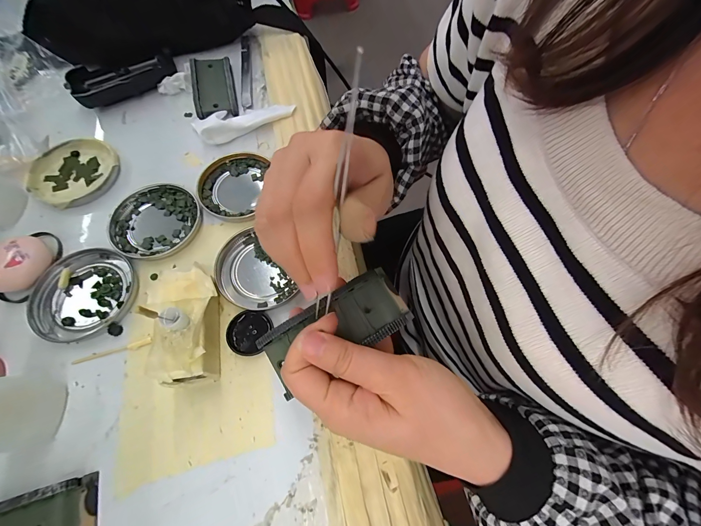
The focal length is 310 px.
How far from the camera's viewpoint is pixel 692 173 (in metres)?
0.120

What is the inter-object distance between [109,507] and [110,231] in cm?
21.5

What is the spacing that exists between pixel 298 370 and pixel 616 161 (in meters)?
0.190

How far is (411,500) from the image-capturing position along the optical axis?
204mm

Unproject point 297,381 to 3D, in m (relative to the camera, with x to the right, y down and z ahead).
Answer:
(-0.030, 0.067, 0.173)

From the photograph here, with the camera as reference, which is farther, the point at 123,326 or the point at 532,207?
the point at 123,326

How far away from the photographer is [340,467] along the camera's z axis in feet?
0.696

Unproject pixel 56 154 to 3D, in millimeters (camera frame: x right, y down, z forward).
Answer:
(-303, -112, 317)

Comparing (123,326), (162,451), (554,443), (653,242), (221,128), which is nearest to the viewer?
(653,242)

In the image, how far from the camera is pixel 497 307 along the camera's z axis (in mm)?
188

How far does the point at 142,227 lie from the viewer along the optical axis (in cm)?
29.2

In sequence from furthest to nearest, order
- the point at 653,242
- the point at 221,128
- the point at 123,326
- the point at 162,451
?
the point at 221,128
the point at 123,326
the point at 162,451
the point at 653,242

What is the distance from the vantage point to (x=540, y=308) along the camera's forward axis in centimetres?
16.7

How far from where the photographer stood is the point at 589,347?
146 mm

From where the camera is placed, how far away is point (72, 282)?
0.261 metres

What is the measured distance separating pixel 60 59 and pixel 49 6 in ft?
0.171

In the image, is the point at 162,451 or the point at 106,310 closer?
the point at 162,451

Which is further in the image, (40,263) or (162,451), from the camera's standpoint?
(40,263)

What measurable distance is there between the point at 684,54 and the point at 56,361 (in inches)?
16.06

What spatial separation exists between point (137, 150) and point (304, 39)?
26.8 cm

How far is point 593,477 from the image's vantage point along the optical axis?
155 mm

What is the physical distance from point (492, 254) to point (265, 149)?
25.8 centimetres

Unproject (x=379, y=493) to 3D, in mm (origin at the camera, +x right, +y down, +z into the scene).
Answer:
(20, 154, 204)
